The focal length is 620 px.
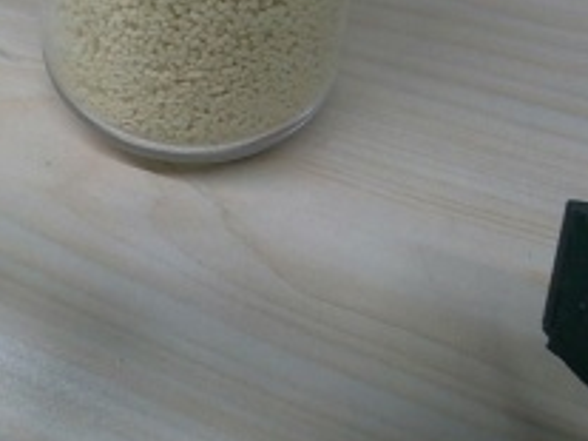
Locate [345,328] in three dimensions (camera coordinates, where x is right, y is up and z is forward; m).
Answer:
(0.012, -0.026, 0.158)

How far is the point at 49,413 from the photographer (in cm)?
13.3

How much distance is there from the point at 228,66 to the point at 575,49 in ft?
0.471

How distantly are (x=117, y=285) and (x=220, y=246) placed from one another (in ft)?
0.095

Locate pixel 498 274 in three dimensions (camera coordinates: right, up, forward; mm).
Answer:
(52, -14, 175)

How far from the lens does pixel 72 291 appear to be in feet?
0.490

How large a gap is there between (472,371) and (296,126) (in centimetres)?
7.7

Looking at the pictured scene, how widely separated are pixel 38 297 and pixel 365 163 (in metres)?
0.100

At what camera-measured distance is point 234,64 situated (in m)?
0.150

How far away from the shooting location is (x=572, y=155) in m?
0.204

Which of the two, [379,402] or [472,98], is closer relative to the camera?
[379,402]

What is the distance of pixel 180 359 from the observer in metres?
0.145

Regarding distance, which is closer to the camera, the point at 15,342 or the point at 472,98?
the point at 15,342

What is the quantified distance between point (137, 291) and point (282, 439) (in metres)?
0.049

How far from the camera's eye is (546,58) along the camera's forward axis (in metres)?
0.229

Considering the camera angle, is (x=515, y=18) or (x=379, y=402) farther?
(x=515, y=18)

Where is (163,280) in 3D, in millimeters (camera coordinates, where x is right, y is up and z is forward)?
(-33, -15, 156)

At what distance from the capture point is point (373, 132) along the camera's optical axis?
0.644 ft

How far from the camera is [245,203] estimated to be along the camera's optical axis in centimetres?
17.3

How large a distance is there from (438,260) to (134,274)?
0.080 metres

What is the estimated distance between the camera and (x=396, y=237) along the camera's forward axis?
0.176 m
